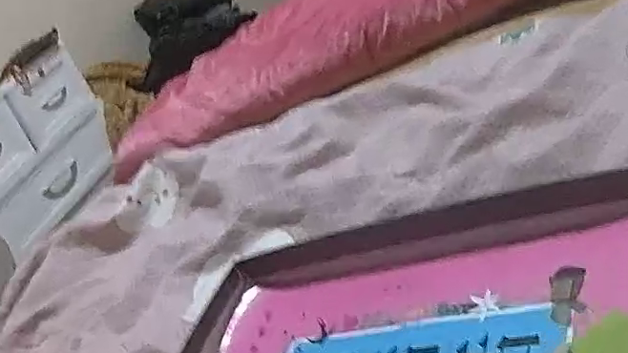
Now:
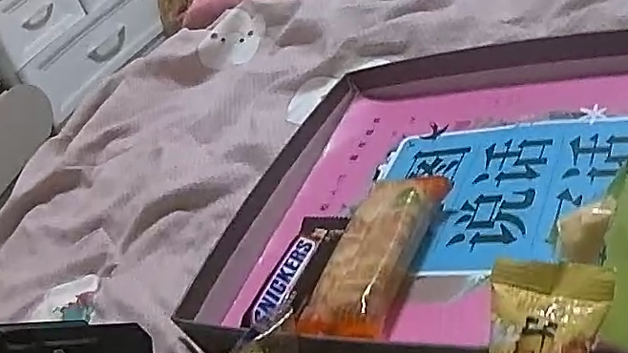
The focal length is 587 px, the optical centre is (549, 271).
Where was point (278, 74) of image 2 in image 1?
[185, 248]
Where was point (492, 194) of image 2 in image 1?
out of view
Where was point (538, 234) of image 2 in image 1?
out of view
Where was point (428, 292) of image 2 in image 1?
out of view
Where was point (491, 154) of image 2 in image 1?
out of view
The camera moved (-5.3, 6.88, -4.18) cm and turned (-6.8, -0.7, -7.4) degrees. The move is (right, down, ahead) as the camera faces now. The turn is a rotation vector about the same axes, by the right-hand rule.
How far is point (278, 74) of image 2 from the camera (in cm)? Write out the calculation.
Same point in image 1: (185, 248)
Lens distortion: too large to triangulate
Depth: about 48.5 cm
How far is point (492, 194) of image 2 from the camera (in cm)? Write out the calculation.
Same point in image 1: out of view, so can't triangulate
Depth: about 30.0 cm
